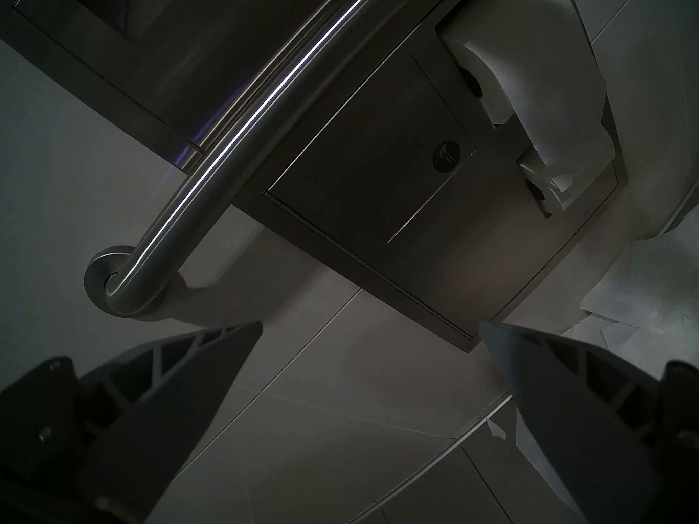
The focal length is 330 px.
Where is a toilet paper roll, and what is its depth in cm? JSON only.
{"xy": [517, 36], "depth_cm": 28.4}
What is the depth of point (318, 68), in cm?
22.5
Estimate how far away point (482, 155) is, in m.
0.39
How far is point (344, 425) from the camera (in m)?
0.57
